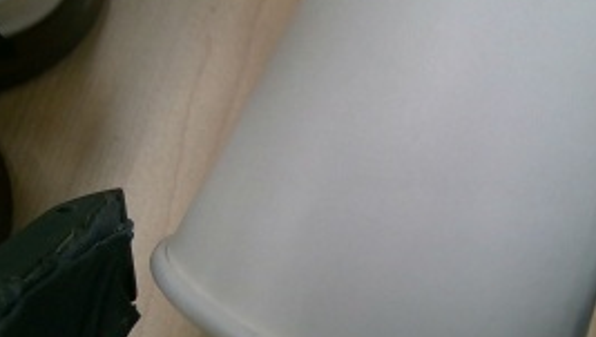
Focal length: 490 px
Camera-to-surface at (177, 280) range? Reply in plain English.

The estimated depth of the surface at (177, 280) from the camera is 6 cm.

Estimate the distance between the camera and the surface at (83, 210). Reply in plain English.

From the lens, the surface at (83, 210) is about 8 cm away.

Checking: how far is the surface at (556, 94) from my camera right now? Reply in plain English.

Relative to the camera, the surface at (556, 94) sits at a depth of 6 cm.

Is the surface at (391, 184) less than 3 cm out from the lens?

no

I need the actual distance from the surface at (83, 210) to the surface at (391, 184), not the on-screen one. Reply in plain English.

Between the surface at (83, 210) and the surface at (391, 184), the distance is 5 cm.

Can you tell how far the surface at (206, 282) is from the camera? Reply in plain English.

In this image, the depth of the surface at (206, 282) is roughly 6 cm.

